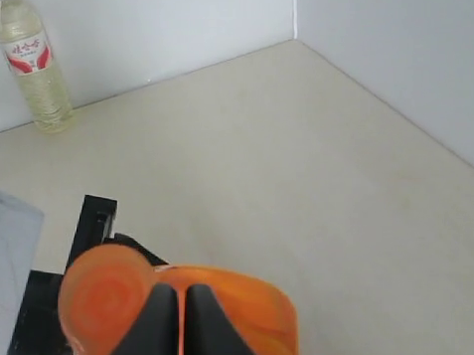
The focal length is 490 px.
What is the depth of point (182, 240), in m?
0.536
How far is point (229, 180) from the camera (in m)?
0.608
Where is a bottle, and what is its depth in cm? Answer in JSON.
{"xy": [18, 26], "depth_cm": 65.0}
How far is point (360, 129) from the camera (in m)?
0.660
